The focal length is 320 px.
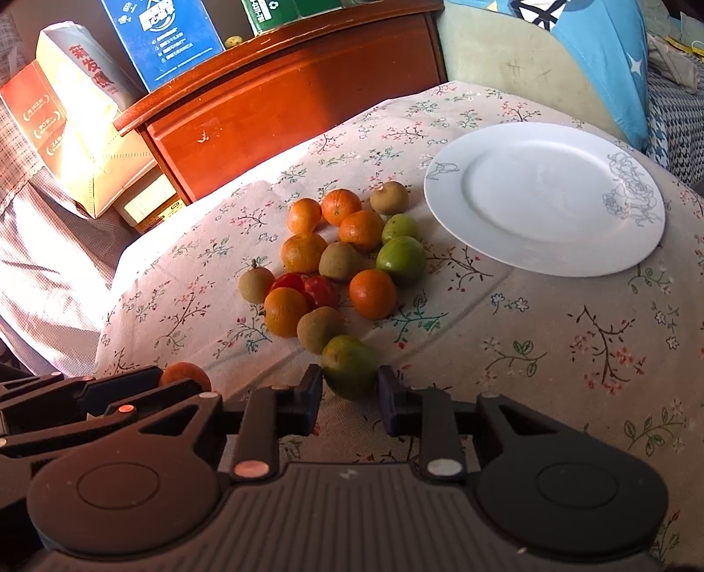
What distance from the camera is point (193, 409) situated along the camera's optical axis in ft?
0.270

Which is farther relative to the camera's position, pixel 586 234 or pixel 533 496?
pixel 586 234

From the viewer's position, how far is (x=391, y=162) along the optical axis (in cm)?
31.8

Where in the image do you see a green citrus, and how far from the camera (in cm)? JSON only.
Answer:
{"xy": [349, 365], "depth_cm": 15.4}

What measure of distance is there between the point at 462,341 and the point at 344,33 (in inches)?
16.54

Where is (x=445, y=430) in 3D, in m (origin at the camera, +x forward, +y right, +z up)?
(0.072, 0.024, -0.033)

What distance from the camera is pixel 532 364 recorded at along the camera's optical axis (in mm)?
149

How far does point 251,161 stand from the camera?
0.422 metres

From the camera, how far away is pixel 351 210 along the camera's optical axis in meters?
0.253

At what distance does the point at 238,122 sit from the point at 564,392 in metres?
0.453

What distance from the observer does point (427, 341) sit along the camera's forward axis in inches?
7.03

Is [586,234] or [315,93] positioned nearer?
[586,234]

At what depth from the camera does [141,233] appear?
538mm

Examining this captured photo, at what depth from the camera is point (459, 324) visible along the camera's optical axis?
0.585ft

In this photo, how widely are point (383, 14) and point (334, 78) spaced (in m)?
0.122

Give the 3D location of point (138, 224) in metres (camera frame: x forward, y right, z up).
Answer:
(0.520, -0.395, 0.135)

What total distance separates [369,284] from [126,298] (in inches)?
11.30

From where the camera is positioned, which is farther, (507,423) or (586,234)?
(586,234)
